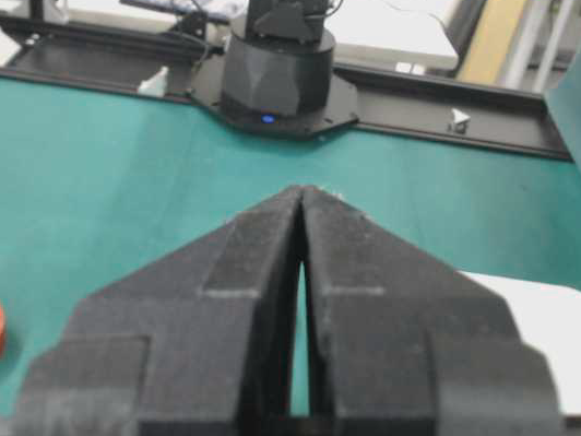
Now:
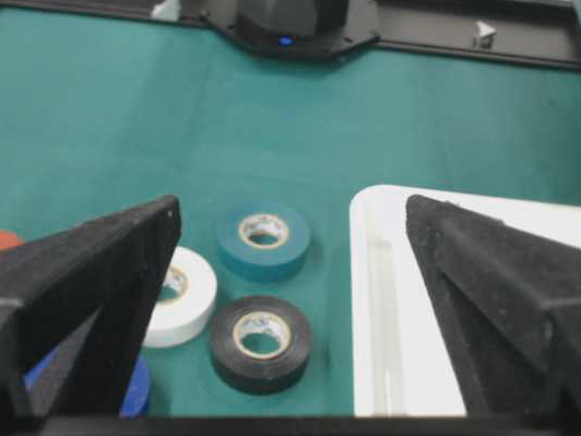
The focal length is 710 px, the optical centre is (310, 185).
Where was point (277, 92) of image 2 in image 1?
[259, 167]
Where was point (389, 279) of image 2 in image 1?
hidden
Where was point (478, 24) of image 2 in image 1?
[453, 111]
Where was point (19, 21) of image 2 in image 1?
[7, 91]
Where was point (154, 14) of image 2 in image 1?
[141, 90]
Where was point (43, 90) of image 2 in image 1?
[27, 156]
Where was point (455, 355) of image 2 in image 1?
on the gripper
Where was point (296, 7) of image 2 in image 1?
[279, 87]
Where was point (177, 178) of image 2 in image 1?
[157, 246]
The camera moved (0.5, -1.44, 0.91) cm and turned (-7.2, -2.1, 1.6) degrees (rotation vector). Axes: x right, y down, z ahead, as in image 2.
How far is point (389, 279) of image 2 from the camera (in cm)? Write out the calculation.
Match in image 1: hidden, so can't triangulate
Estimated depth ≈ 52.8 cm
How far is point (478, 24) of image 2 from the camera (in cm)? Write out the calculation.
Match in image 1: (453, 111)
Lens distortion: small
With the camera's turn undone = (453, 111) rotated by (7.2, 2.1, -1.6) degrees = (480, 14)
Parallax in y = 14 - 24 = -10 px
Pixels from centre = 14 - 185 = -171 px
Depth = (focal length · move down - pixels from centre · move ahead) / parallax = (710 · (-1.44) - (-171) · 0.91) / (-10) = (-1022.4 - (-155.61)) / (-10) = -866.79 / (-10) = 86.7 cm
